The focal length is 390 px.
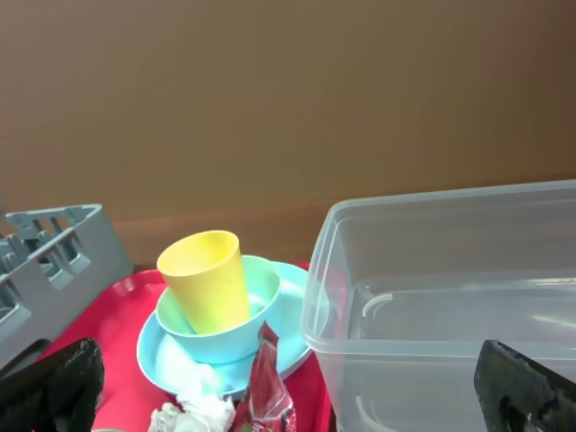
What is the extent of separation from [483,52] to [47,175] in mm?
734

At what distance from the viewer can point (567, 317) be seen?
31.9 cm

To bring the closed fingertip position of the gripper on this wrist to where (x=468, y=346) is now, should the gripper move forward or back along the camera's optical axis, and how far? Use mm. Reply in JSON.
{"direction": "forward", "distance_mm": 97}

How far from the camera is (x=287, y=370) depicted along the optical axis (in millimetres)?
307

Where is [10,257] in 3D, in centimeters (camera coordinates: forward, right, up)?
(52.2, -37.5, -5.6)

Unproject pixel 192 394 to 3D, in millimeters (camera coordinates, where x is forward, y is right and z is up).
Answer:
(286, -70, -131)

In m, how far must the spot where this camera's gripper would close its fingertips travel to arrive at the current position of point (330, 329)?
0.17

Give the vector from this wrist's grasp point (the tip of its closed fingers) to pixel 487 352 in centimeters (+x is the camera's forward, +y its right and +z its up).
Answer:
(-0.5, 4.6, 0.3)

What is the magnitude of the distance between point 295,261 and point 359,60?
28.7cm

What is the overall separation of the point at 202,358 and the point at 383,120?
1.337 feet

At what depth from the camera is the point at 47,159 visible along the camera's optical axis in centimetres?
68.7

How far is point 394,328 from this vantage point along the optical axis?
346 millimetres

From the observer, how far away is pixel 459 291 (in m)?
0.37

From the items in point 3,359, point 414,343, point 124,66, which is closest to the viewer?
point 414,343

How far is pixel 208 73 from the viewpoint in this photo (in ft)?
1.88

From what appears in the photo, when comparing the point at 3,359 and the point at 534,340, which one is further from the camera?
the point at 3,359

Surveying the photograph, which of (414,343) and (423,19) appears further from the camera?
(423,19)

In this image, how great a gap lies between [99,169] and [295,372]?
0.54 metres

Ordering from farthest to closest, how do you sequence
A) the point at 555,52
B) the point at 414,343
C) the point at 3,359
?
the point at 555,52 > the point at 3,359 > the point at 414,343

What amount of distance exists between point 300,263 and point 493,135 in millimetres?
336

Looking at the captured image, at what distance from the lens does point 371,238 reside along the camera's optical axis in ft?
1.21

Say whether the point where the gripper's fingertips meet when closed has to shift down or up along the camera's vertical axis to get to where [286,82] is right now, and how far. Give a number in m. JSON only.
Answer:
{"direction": "up", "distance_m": 0.227}

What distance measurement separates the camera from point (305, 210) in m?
0.61

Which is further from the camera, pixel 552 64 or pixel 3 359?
pixel 552 64

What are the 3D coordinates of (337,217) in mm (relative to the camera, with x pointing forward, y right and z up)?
(348, 45, -2)

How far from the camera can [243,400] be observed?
0.887ft

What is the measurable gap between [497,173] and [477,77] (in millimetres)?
146
